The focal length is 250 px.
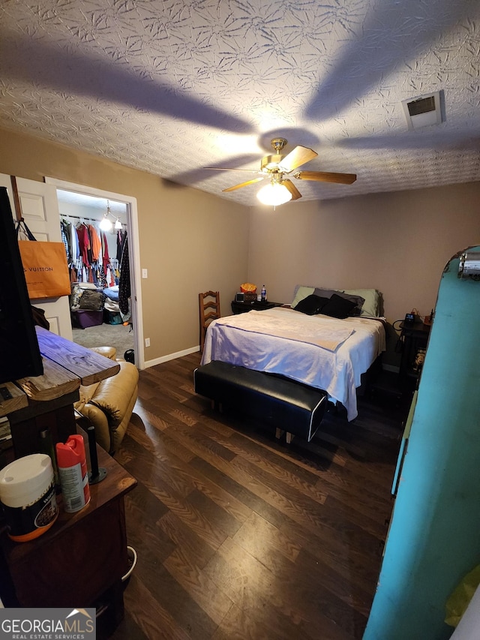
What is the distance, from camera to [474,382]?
0.61m

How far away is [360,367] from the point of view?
227 centimetres

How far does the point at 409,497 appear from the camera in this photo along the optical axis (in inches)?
27.6

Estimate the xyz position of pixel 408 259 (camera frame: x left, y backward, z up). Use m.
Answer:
(-2.22, -3.33, 0.79)

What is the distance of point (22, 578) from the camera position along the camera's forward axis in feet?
2.31

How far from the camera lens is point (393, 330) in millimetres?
3486

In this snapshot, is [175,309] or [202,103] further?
[175,309]

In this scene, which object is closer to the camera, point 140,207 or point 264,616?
point 264,616

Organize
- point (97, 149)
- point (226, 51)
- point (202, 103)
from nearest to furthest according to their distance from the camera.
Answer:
point (226, 51)
point (202, 103)
point (97, 149)

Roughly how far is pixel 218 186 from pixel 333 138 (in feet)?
5.67

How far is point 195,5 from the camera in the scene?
3.40 feet

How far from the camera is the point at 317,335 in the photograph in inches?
92.4

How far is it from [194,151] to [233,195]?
152cm

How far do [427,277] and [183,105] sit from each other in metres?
3.29

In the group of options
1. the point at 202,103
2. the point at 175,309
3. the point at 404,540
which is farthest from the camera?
the point at 175,309

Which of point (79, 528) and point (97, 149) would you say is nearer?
point (79, 528)

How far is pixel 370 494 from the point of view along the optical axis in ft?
5.24

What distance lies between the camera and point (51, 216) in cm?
230

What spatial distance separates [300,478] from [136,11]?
8.50 feet

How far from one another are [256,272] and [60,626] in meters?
4.43

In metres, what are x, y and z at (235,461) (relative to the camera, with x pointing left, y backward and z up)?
(0.04, -1.83, -1.02)

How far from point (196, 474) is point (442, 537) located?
4.59ft

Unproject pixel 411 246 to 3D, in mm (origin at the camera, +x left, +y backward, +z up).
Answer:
(-2230, -3293, 956)
